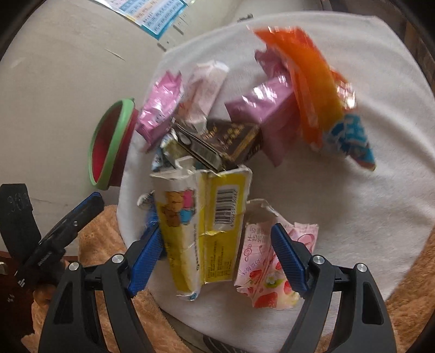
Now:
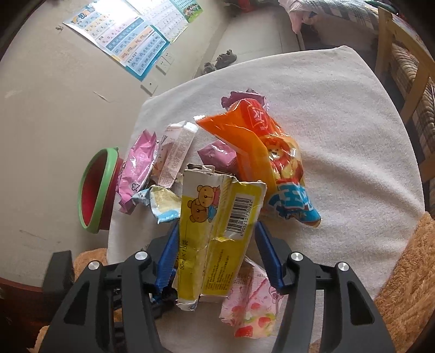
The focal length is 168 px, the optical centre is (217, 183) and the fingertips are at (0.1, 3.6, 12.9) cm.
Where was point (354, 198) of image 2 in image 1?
[398, 151]
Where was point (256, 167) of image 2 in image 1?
[318, 92]
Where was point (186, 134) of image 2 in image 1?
[218, 72]
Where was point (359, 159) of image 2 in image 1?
[399, 115]
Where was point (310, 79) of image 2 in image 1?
[346, 37]
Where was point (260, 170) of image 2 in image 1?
[322, 95]
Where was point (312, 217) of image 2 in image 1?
[371, 158]
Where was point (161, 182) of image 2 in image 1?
[189, 118]
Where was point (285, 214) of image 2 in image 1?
[347, 147]
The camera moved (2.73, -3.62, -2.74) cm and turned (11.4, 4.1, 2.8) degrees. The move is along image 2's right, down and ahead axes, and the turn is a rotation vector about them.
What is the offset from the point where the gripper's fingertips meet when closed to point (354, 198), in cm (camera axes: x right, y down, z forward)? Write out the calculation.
Same point in image 1: (398, 151)
Lens distortion: too large to triangulate
Depth by eye ≈ 13.1 cm
Right of the camera ≈ 14.3 cm
Down from the camera ≈ 1.6 cm
Offset = (right, down, depth) - fingertips = (14.3, 1.6, 13.1) - (0.1, 3.6, 12.9) = (14.2, -2.0, 0.2) cm
If I closed now, would that point be between the fingertips? no
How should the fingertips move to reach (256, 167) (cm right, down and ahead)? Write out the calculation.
Same point in image 1: (318, 92)
Lens distortion: too large to triangulate
Depth by eye ≈ 13.6 cm
Right of the camera = (x - centre x) · depth / focal length = (256 - 217) · 13.6 / 168 = 3.2 cm
Down from the camera = (y - centre y) · depth / focal length = (167 - 183) · 13.6 / 168 = -1.3 cm
Offset = (right, down, depth) - fingertips = (3.2, -1.3, 13.6) - (0.1, 3.6, 12.9) = (3.1, -4.9, 0.7) cm
If I closed now, would that point be between the fingertips? no
